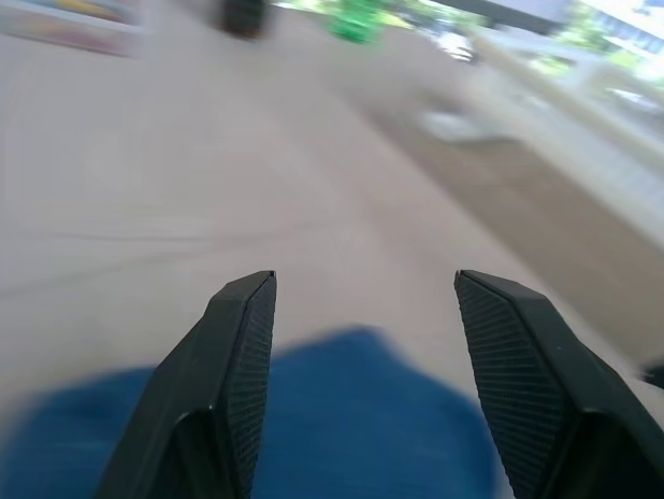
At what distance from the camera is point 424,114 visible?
0.434 meters

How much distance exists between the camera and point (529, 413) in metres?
0.067

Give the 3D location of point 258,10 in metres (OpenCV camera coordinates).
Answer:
(-0.072, -0.234, 0.408)

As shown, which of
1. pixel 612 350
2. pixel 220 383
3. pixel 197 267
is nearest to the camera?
pixel 220 383

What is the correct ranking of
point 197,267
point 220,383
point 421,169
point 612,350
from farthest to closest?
point 421,169, point 612,350, point 197,267, point 220,383

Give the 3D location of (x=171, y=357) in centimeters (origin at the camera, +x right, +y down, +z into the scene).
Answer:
(-2.6, 1.7, 6.7)

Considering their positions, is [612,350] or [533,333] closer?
[533,333]

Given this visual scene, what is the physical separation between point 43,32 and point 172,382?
345mm

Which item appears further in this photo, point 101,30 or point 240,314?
point 101,30

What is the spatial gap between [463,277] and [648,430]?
4.8 cm

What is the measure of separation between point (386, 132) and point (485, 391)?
316 millimetres

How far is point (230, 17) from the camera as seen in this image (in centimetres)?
41.8

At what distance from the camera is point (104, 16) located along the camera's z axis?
1.041 feet

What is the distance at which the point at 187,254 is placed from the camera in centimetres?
20.0

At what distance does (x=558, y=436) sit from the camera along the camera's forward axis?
0.198 feet

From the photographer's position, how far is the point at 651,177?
251mm

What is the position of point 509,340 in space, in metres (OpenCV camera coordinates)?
(0.031, 0.016, 0.074)

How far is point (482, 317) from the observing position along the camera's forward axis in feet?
0.286

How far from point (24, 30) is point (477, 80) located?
1.118 feet

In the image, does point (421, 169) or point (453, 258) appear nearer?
point (453, 258)

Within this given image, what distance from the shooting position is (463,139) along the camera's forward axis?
417 millimetres

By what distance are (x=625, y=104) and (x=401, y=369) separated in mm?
449

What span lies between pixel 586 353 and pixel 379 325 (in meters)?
0.139
